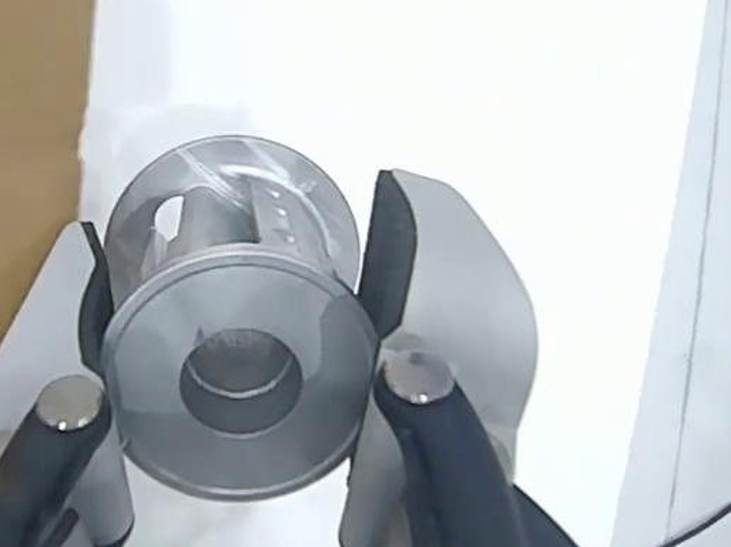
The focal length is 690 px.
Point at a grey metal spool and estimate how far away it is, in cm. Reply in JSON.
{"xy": [242, 346], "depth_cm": 10.4}
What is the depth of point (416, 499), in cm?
7.9
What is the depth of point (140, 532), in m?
0.250
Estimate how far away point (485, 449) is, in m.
0.079
